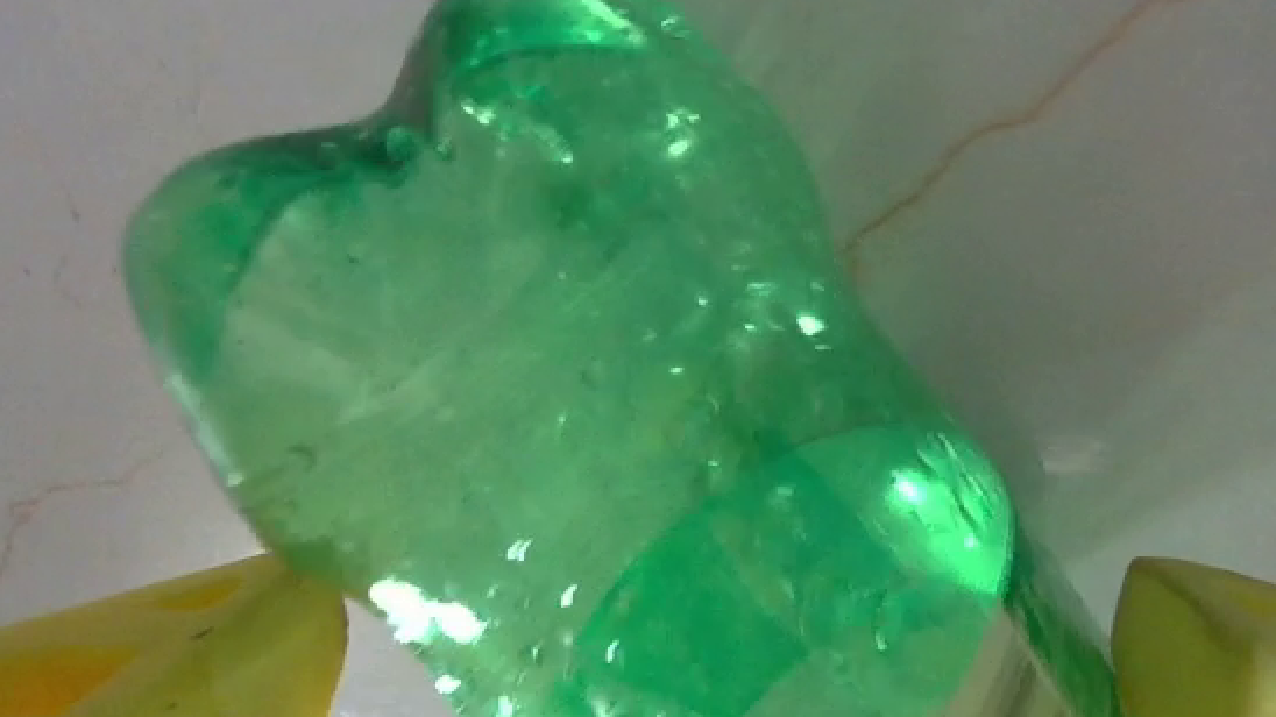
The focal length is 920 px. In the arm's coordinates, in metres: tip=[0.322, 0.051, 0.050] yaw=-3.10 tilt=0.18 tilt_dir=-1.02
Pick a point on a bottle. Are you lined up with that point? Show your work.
Bottle: at (522, 355)
Spot straight below the gripper: (730, 599)
Gap right in the picture ≈ -0.017 m
Gap up in the picture ≈ 0.031 m
Picture right, in the arm's axes = (cos(yaw), sin(yaw)) = (cos(-3.10), sin(-3.10)) = (-0.999, -0.042)
Picture up, in the arm's axes = (-sin(yaw), cos(yaw)) = (0.042, -0.999)
Move = gap right × picture right + gap up × picture up = -0.017 × (-0.999, -0.042) + 0.031 × (0.042, -0.999) = (0.018, -0.030) m
Target = tip + move = (0.322, 0.051) + (0.018, -0.030) = (0.340, 0.021) m
Distance to move = √(0.018² + (-0.030)²) = 0.035 m
Lined up (within 0.02 m)? 0.035 ≥ 0.02, so no
